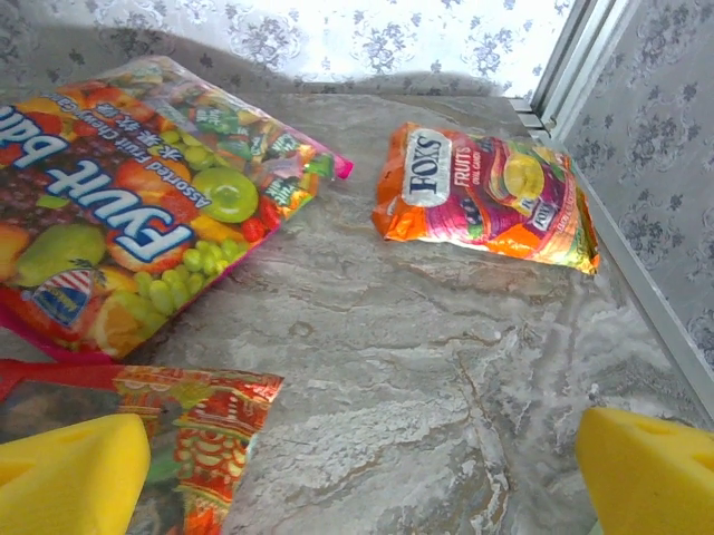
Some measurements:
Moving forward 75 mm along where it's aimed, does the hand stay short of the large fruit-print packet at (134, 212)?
Yes.
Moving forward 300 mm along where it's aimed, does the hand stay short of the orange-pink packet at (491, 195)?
No.
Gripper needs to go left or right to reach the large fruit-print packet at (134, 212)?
left
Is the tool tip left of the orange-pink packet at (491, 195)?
Yes.
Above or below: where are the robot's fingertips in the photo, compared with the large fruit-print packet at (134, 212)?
Below.
